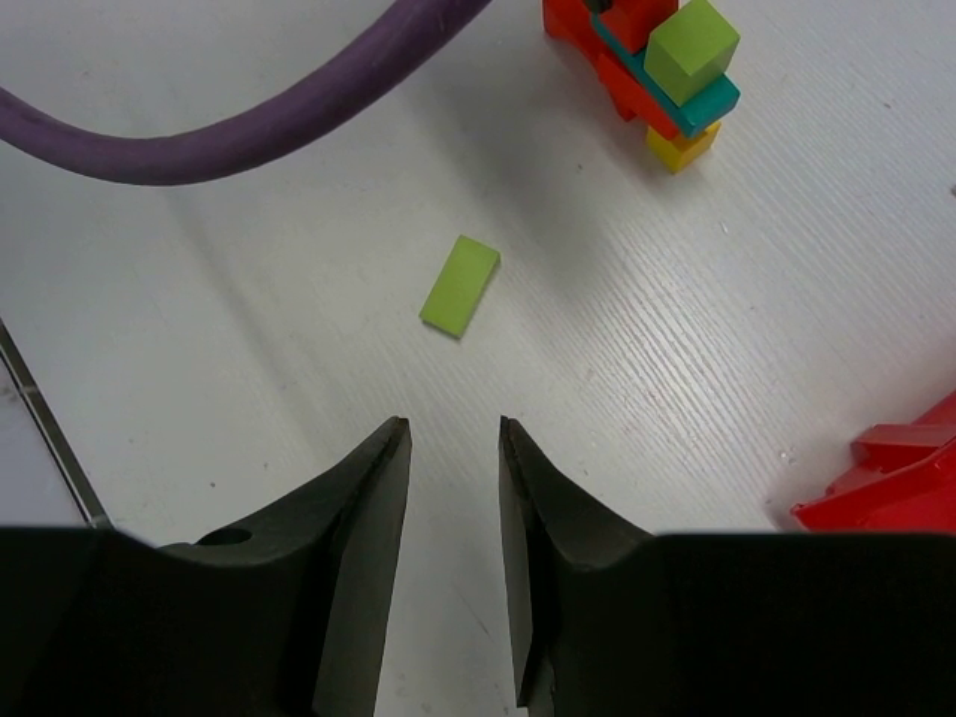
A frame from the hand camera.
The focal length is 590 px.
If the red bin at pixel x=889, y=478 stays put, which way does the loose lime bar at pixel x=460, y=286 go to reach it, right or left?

Right.

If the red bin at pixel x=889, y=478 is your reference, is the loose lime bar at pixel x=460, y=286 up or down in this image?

Up.

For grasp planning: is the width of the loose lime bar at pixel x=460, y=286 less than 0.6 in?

No.

